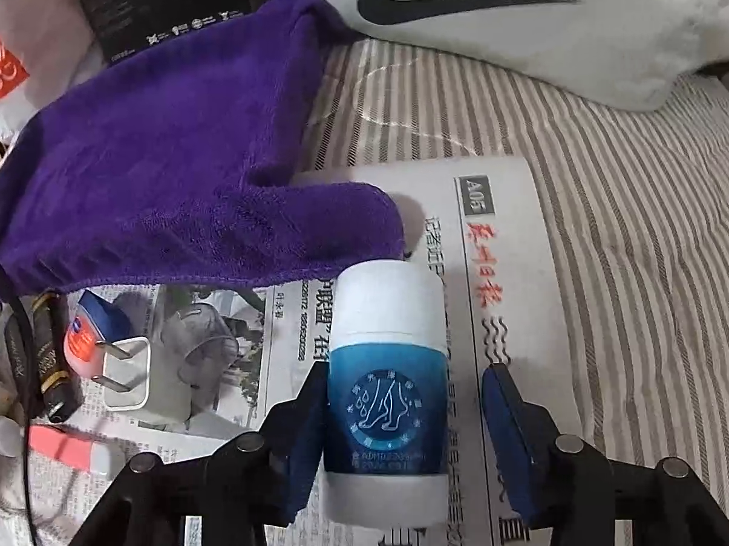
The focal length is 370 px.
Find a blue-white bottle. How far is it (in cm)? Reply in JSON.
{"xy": [387, 478], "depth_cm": 8.6}
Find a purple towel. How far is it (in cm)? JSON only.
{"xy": [158, 172], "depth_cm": 18.1}
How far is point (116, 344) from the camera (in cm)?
10.6
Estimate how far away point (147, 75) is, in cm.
22.7
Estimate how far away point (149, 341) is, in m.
0.11
